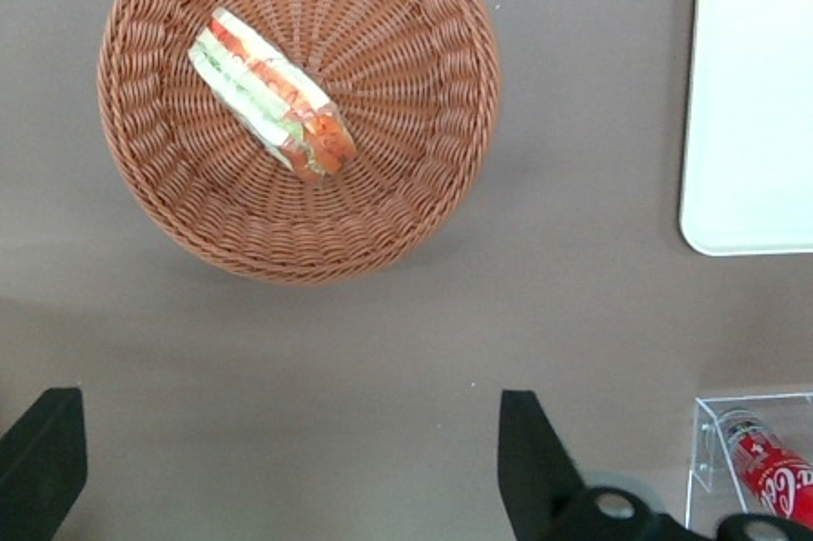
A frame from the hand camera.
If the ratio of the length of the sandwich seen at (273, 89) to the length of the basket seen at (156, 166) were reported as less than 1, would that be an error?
no
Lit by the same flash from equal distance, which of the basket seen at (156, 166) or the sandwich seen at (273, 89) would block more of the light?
the basket
